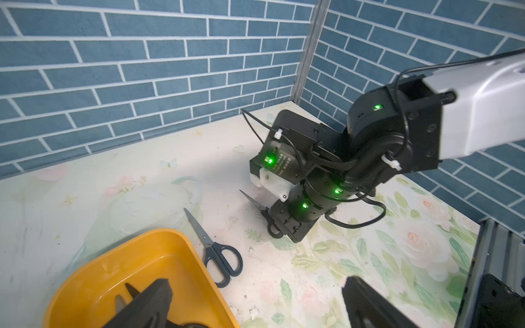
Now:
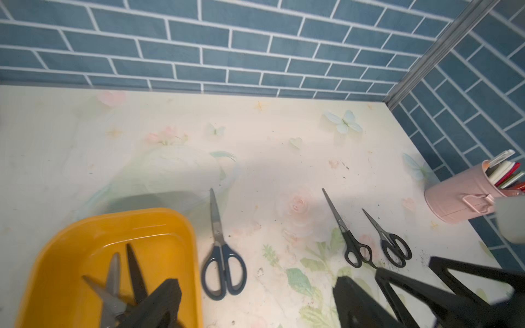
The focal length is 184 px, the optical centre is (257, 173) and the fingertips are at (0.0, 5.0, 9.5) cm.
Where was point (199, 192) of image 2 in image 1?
[174, 215]
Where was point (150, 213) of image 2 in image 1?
[139, 240]
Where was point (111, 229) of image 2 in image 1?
[103, 275]
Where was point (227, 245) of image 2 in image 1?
[216, 243]
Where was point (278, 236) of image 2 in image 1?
[254, 218]
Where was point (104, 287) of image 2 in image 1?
out of view
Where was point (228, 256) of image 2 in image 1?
[221, 250]
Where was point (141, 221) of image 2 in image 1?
[131, 253]
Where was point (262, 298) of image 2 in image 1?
[260, 267]
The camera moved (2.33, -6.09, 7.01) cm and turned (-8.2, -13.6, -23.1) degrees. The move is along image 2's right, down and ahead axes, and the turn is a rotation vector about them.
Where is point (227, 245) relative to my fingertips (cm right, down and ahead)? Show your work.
In image 1: (216, 243)
Lens distortion: small
Corrected for the turn = (216, 243) rotated by (8.2, 13.6, 23.1) degrees = (243, 201)
Disparity in y = 201 - 245 = -44 px
Pixels from centre = 201 - 173 = 28 px
Depth = (focal length · move down - pixels from centre · move ahead) / disparity = (184 · (-6.09) - 28 · 7.01) / (-44) = (-1120.56 - 196.28) / (-44) = -1316.84 / (-44) = 29.9 cm
Right of the camera ≈ -4.9 cm
Down from the camera ≈ 10.8 cm
Offset = (right, down, depth) - fingertips = (-4.9, 10.8, 29.9) - (0.0, 5.0, 9.5) = (-4.9, 5.8, 20.4) cm
Between the fingers? no
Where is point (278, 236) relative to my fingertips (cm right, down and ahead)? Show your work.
In image 1: (254, 218)
Lens distortion: small
Corrected for the turn = (254, 218) rotated by (8.2, 13.6, 23.1) degrees = (285, 196)
Disparity in y = 196 - 236 = -40 px
Pixels from centre = 196 - 173 = 23 px
Depth = (focal length · move down - pixels from centre · move ahead) / disparity = (184 · (-6.09) - 23 · 7.01) / (-40) = (-1120.56 - 161.23) / (-40) = -1281.79 / (-40) = 32.0 cm
Right of the camera ≈ 3.8 cm
Down from the camera ≈ 10.1 cm
Offset = (right, down, depth) - fingertips = (3.8, 10.1, 32.0) - (0.0, 5.0, 9.5) = (3.8, 5.1, 22.5) cm
Between the fingers? no
